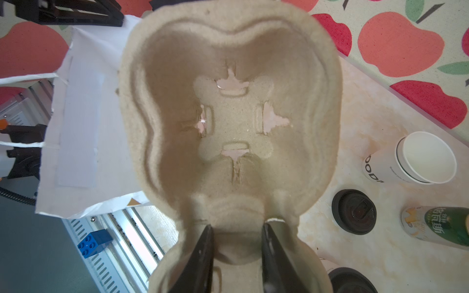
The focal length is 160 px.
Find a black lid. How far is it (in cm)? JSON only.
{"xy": [354, 210], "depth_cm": 35.8}
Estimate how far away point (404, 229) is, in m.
0.368
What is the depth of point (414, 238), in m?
0.365
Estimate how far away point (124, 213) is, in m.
0.391
